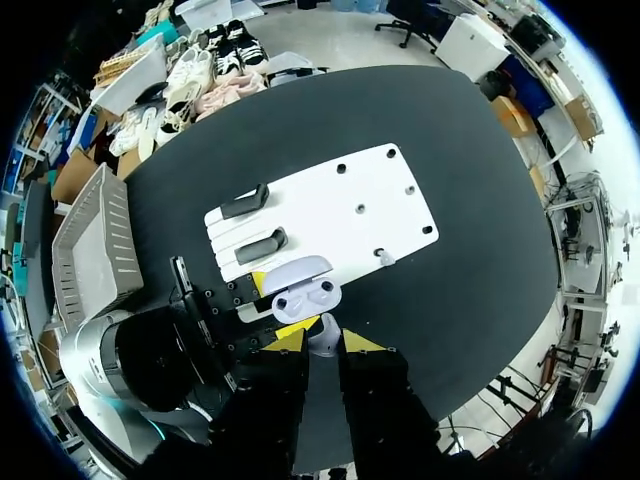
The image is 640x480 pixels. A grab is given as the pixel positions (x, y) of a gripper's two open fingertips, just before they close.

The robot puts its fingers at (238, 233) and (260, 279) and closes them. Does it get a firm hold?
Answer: No

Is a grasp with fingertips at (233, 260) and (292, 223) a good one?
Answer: Yes

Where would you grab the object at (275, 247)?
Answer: [[241, 270], [289, 225]]

